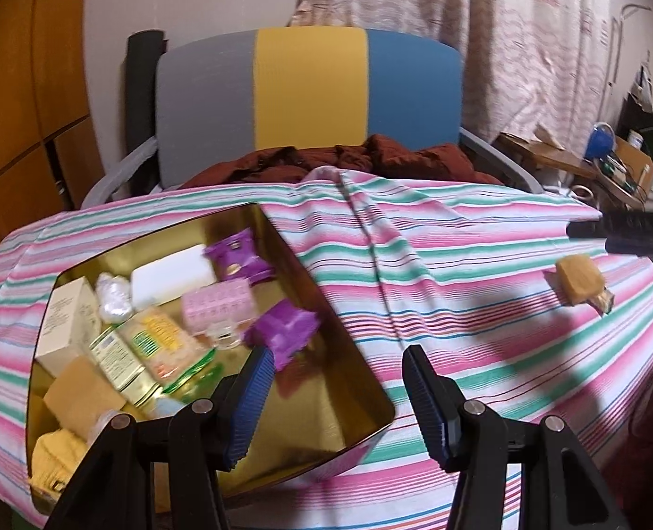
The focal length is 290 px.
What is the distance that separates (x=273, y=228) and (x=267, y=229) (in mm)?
24

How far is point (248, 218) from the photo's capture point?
0.332m

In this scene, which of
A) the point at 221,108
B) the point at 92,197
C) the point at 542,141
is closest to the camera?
the point at 92,197

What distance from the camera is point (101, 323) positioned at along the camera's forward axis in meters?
0.244

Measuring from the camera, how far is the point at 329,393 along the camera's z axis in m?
0.209

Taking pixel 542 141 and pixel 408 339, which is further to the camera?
pixel 542 141

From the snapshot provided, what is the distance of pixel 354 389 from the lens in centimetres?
20.0

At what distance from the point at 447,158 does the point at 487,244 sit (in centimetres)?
25.8

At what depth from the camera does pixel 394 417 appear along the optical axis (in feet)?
0.472

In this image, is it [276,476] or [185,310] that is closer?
[276,476]

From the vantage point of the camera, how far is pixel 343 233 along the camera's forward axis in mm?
364

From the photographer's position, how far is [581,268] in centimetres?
28.4

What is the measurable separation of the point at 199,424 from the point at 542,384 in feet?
0.933

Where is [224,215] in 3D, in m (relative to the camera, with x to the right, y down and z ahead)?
(-0.118, -0.058, 0.321)

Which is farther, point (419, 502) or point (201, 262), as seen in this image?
point (201, 262)

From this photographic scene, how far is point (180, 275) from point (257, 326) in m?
0.126

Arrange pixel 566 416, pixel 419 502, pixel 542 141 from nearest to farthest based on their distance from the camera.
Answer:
pixel 419 502
pixel 566 416
pixel 542 141

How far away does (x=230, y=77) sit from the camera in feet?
2.577

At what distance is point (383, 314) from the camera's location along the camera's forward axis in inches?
10.60

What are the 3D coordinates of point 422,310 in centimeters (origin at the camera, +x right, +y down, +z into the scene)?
(9.5, 4.5, 27.6)

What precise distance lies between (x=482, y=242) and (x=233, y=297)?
1.109ft

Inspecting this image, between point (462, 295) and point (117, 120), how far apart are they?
5.012 feet

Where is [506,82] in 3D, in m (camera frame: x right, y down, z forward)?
(0.680, -0.712, 0.792)
